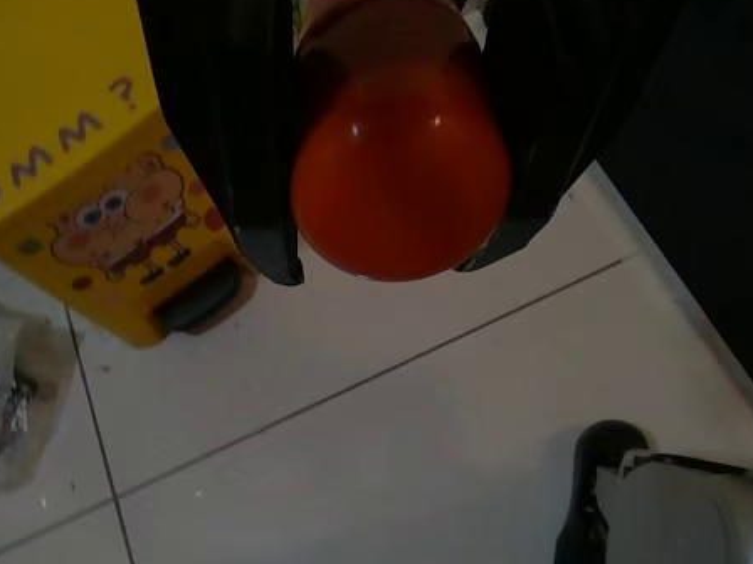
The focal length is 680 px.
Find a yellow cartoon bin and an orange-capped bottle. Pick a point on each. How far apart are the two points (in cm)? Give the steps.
Yellow cartoon bin: pixel (29, 148), depth ≈ 36.3 cm
Orange-capped bottle: pixel (402, 175), depth ≈ 7.1 cm
Difference in the image plane ≈ 18.3 cm
Depth difference = 36.3 - 7.1 = 29.2 cm
Distance = √(difference in the image plane² + depth difference²) = √(18.3² + 29.2²) = 34.5 cm
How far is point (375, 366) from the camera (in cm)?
60.0
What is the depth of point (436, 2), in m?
0.084
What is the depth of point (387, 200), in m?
0.072
